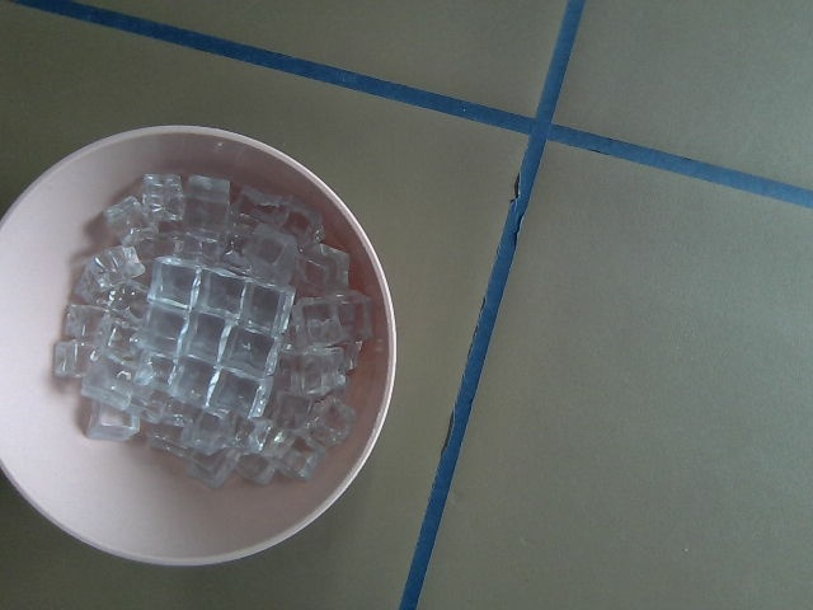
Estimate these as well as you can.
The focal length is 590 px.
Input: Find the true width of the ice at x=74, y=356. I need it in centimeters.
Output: From the image, the width of the ice at x=74, y=356 is estimated at 2.1 centimetres.
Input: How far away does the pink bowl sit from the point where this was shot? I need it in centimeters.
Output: Measured from the camera, the pink bowl is 30.6 centimetres away.
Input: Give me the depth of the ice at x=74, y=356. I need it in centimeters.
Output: Along the camera's viewing axis, the ice at x=74, y=356 is 31.6 centimetres out.
